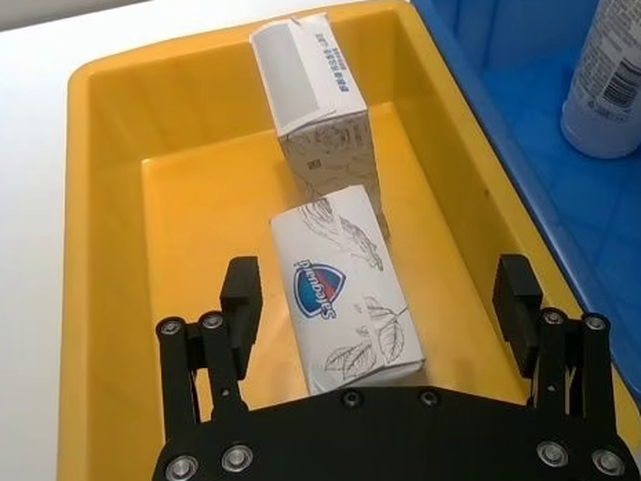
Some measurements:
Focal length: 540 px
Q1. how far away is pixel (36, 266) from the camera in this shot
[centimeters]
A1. 30.0 cm.

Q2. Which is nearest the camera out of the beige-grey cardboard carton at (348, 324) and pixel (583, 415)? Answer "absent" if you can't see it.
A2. Pixel (583, 415).

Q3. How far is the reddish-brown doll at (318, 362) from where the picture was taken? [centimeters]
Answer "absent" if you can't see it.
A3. absent

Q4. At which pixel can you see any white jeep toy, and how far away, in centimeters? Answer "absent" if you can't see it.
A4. absent

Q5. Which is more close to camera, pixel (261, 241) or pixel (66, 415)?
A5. Pixel (66, 415).

